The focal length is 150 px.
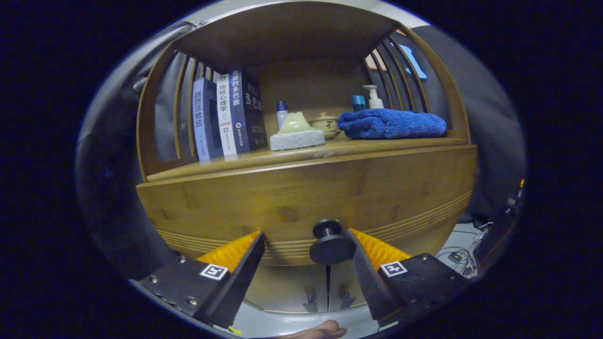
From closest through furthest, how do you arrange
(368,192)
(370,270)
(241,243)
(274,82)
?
(370,270) → (241,243) → (368,192) → (274,82)

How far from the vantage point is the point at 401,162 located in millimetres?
130

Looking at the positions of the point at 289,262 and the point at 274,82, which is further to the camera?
the point at 274,82

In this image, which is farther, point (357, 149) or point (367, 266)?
point (357, 149)

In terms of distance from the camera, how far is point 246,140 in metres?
0.316

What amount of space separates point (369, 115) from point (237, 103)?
0.276 m

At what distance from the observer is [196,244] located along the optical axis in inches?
5.76

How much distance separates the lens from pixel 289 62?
1.304 feet

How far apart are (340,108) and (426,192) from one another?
16.71 inches

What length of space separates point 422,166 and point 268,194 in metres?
0.164

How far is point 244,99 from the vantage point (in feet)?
0.983

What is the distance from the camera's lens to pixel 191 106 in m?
0.255

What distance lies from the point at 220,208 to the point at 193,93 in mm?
342

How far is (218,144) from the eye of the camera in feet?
1.088

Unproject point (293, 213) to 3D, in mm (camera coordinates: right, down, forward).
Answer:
(-9, 39, 136)

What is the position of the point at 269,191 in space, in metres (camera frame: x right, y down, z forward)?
(-0.030, 0.015, 0.130)

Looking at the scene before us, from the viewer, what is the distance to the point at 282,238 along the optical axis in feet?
0.468

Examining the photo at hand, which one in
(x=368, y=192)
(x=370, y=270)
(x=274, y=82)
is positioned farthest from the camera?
(x=274, y=82)

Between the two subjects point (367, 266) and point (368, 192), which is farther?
point (368, 192)

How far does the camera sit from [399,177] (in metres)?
0.133

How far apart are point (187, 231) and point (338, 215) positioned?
0.185m

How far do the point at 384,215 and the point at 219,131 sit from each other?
39.4cm

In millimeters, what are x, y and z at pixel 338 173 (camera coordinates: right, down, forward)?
(29, -3, 129)
